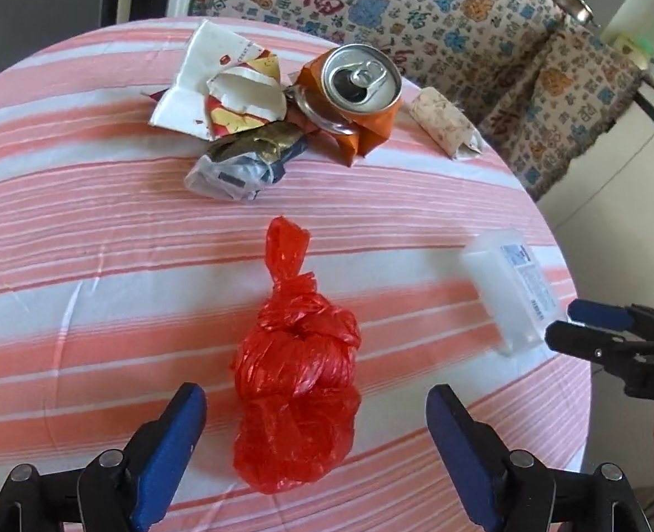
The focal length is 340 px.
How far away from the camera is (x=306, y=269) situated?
182mm

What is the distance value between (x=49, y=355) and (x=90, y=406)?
0.100ft

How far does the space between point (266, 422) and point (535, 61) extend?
116.1cm

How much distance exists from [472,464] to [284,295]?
3.51 inches

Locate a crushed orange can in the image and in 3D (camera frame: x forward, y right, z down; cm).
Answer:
(357, 97), at (19.9, 2.0, -10.8)

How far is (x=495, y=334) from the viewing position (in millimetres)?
207

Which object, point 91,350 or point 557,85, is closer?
point 91,350

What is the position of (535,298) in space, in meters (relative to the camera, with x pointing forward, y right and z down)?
(0.200, 0.141, 0.019)

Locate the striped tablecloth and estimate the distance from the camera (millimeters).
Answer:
(40, 275), 122 millimeters

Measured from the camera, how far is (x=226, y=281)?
0.527ft

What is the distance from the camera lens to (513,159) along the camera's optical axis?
3.058 feet

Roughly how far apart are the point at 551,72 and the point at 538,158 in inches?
11.20

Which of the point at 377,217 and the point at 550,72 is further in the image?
the point at 550,72

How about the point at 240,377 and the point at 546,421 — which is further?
the point at 546,421

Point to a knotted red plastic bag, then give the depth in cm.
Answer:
(298, 375), 10.7 cm

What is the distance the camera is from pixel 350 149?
0.803ft

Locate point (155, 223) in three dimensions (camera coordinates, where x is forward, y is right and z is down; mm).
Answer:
(164, -90, -24)

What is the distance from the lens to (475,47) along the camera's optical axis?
30.42 inches

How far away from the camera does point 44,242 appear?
5.18 inches

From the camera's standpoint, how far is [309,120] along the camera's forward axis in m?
0.226
